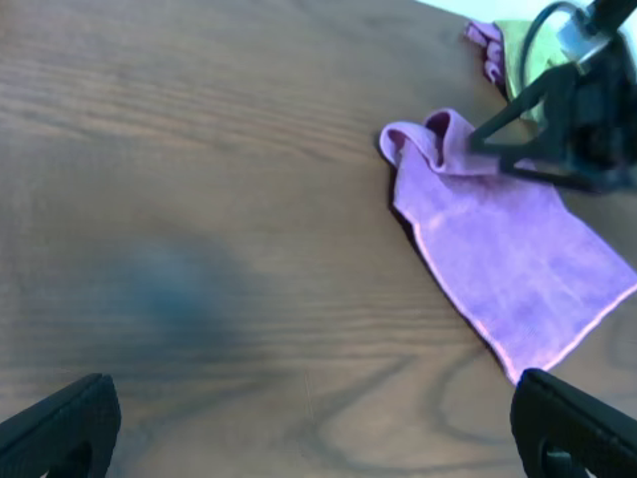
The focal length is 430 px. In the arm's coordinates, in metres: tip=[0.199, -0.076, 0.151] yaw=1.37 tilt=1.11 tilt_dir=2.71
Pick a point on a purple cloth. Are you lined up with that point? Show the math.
Purple cloth: at (532, 276)
Spot straight below the gripper: (171, 470)
Gap right in the picture ≈ 0.313 m
Gap up in the picture ≈ 0.181 m
Picture right, in the arm's axes = (cos(yaw), sin(yaw)) = (cos(1.37), sin(1.37)) = (0.199, 0.980)
Picture up, in the arm's axes = (-sin(yaw), cos(yaw)) = (-0.980, 0.199)
Move = gap right * picture right + gap up * picture up = 0.313 * (0.199, 0.980) + 0.181 * (-0.980, 0.199) = (-0.115, 0.343) m
New position = tip + move = (0.199, -0.076) + (-0.115, 0.343) = (0.084, 0.267) m
Distance to move = sqrt((-0.115)^2 + 0.343^2) = 0.362 m
Lined up (within 0.02 m)? 0.362 >= 0.02, so no
